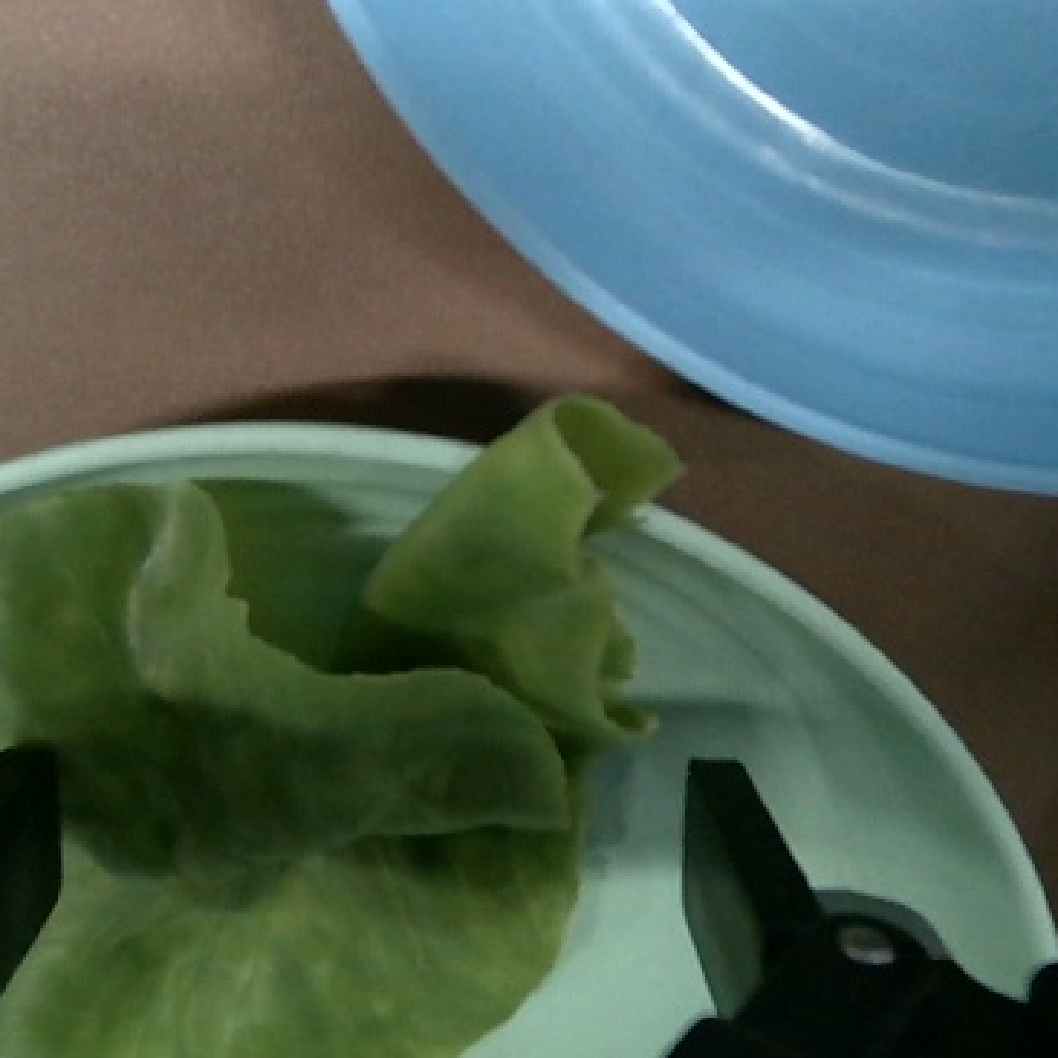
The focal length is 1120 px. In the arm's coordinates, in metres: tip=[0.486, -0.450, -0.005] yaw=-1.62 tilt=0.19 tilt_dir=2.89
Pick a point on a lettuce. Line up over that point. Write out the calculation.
Lettuce: pixel (322, 807)
Spot straight below the gripper: (372, 817)
Offset right in the image ≈ -0.004 m
Offset up in the image ≈ 0.015 m
Image right, in the arm's axes = (cos(yaw), sin(yaw)) = (cos(-1.62), sin(-1.62)) = (-0.049, -0.999)
Image up, in the arm's axes = (-sin(yaw), cos(yaw)) = (0.999, -0.049)
Move = offset right · image right + offset up · image up = -0.004 · (-0.049, -0.999) + 0.015 · (0.999, -0.049) = (0.015, 0.003) m
Goal = tip + move = (0.486, -0.450) + (0.015, 0.003) = (0.501, -0.447) m
Length of the move = √(0.015² + 0.003²) = 0.015 m
Lined up already (within 0.02 m)? 0.015 < 0.02, so yes
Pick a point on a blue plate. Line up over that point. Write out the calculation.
Blue plate: pixel (886, 41)
Spot straight below the gripper: (372, 817)
Offset right in the image ≈ 0.064 m
Offset up in the image ≈ 0.107 m
Image right, in the arm's axes = (cos(yaw), sin(yaw)) = (cos(-1.62), sin(-1.62)) = (-0.049, -0.999)
Image up, in the arm's axes = (-sin(yaw), cos(yaw)) = (0.999, -0.049)
Move = offset right · image right + offset up · image up = 0.064 · (-0.049, -0.999) + 0.107 · (0.999, -0.049) = (0.104, -0.069) m
Goal = tip + move = (0.486, -0.450) + (0.104, -0.069) = (0.590, -0.519) m
Length of the move = √(0.104² + (-0.069)²) = 0.125 m
Lined up already (within 0.02 m)? 0.125 ≥ 0.02, so no
